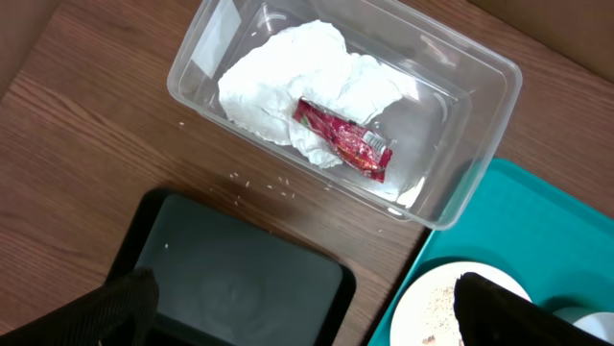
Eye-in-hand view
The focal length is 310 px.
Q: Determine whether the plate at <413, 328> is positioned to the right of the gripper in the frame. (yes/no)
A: Yes.
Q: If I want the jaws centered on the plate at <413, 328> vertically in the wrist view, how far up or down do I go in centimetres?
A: Down by 27.5 cm.
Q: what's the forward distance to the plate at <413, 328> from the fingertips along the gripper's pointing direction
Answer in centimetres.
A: ~19.6 cm.
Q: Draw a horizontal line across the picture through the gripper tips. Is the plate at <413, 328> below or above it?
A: Below.
